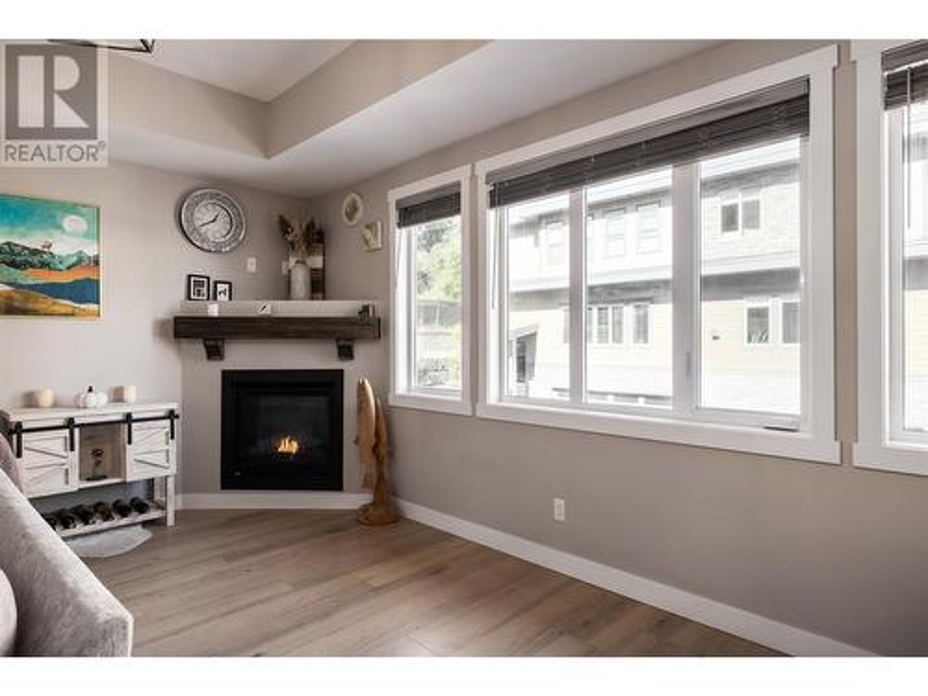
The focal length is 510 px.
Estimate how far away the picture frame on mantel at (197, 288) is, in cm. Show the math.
Edge pixels: (198, 273), (198, 301)
Actual span ~ 20.1 cm
Span in the image = 301 - 273 = 28 px
Depth = focal length * actual span / span in the image = 510 * 20.1 / 28 = 366.1 cm
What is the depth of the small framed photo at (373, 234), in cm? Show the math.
Edge pixels: (372, 221), (372, 251)
Actual span ~ 22.1 cm
Span in the image = 251 - 221 = 30 px
Depth = focal length * actual span / span in the image = 510 * 22.1 / 30 = 375.7 cm
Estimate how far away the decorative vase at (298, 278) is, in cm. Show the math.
Edge pixels: (300, 260), (300, 300)
Actual span ~ 31.5 cm
Span in the image = 300 - 260 = 40 px
Depth = focal length * actual span / span in the image = 510 * 31.5 / 40 = 401.6 cm
